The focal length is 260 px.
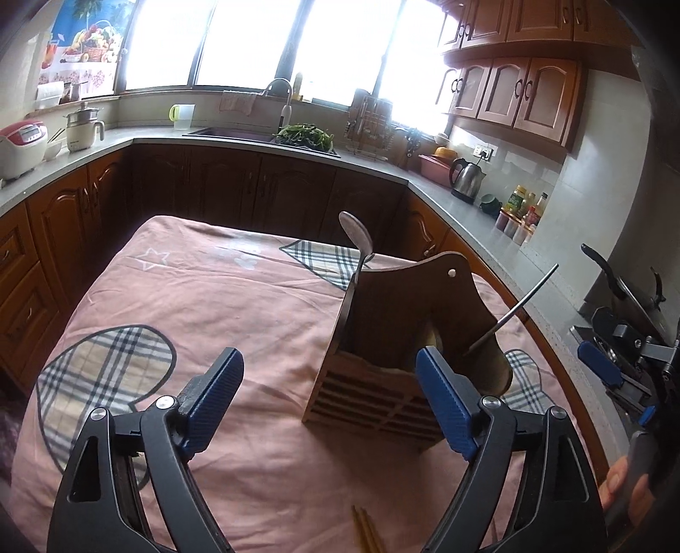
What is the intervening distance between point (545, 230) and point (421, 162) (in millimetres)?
1030

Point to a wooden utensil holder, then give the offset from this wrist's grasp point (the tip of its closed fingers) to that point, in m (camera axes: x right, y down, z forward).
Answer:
(383, 306), offset (0.046, -0.012, 0.079)

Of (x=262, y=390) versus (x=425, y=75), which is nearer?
(x=262, y=390)

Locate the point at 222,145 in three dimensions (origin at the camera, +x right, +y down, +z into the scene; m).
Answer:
(-0.478, -0.606, 1.016)

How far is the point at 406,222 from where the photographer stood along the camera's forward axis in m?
1.176

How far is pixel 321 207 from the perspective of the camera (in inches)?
49.68

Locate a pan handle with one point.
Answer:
(604, 268)

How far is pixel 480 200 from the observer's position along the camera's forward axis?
1.288 metres

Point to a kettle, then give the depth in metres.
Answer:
[466, 177], 1.226 metres

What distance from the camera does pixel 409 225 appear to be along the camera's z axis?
1145 millimetres

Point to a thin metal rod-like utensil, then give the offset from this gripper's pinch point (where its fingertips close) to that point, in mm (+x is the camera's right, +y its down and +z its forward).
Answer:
(514,311), offset (167, -6, 58)

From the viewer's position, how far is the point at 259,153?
106.8 centimetres

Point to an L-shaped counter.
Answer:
[466, 209]

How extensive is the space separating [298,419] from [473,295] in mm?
197

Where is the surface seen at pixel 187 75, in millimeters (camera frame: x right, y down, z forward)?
(-1015, -1471, 1265)

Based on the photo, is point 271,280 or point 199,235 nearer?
point 271,280

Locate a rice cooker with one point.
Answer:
(21, 147)

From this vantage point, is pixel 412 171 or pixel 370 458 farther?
pixel 412 171

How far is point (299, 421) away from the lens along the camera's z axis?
0.229m

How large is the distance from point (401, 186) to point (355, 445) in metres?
1.220

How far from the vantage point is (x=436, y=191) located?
3.970 ft

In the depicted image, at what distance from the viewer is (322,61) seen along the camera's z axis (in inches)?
53.74

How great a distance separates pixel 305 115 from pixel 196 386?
67.83 inches
